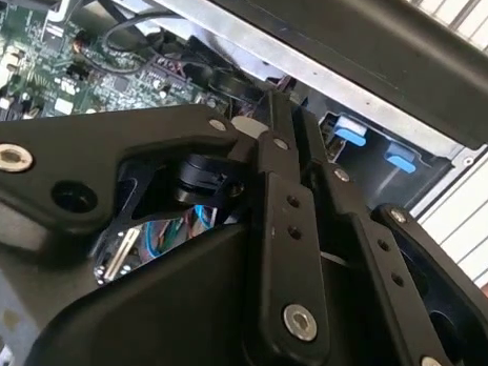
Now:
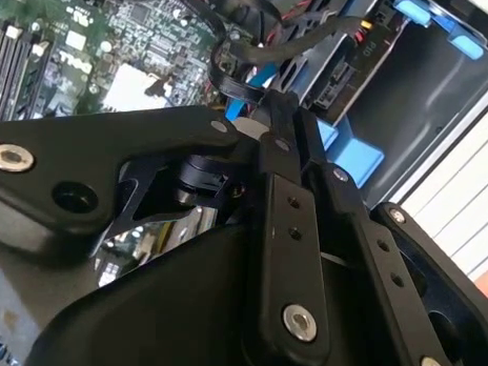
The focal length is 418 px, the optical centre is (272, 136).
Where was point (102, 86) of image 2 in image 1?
hidden
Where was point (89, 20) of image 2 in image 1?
[76, 89]
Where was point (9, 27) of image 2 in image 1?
[2, 99]
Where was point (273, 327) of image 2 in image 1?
on the gripper
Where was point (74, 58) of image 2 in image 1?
hidden
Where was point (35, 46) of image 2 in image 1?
[25, 115]
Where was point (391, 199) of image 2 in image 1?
hidden
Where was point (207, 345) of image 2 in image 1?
on the gripper
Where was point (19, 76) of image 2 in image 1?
hidden
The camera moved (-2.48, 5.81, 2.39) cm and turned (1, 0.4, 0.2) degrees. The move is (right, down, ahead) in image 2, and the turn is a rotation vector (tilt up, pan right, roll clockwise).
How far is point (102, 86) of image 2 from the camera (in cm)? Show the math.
In image 1: hidden, so can't triangulate
Depth by eye ≈ 35.0 cm
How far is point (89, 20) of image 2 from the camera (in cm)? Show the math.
In image 1: (76, 89)
Lens distortion: small
Corrected for the turn = (76, 89) rotated by (-1, -0.4, -0.2) degrees = (73, 97)
Parallax in y = 97 - 20 = 77 px
Pixels from centre = 97 - 136 = -39 px
Depth = (focal length · move down - pixels from centre · move ahead) / parallax = (418 · 5.81 - (-39) · 2.39) / 77 = (2428.58 - (-93.21)) / 77 = 2521.79 / 77 = 32.8 cm
